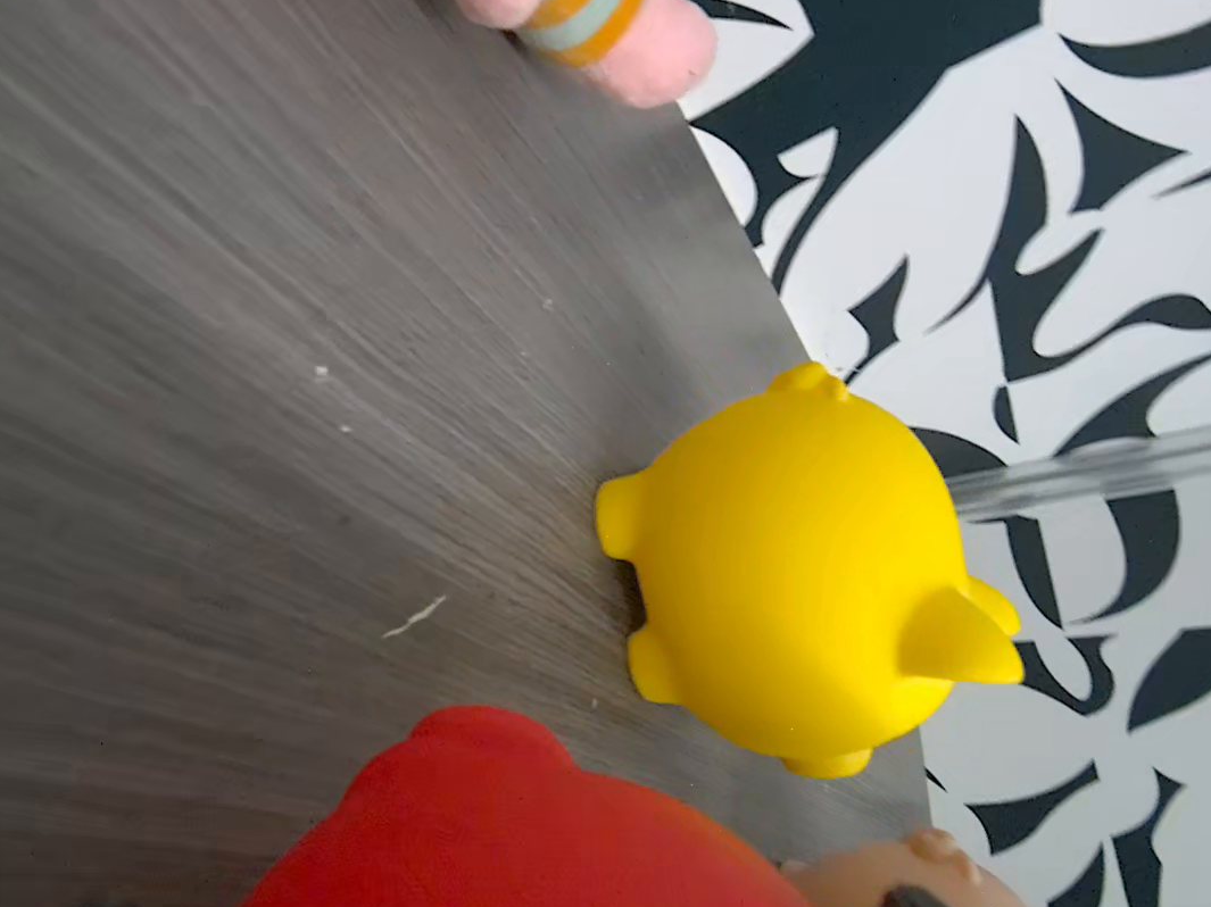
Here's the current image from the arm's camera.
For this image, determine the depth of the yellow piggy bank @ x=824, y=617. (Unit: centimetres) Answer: ~21.4cm
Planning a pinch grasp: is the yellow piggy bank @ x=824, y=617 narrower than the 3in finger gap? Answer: no
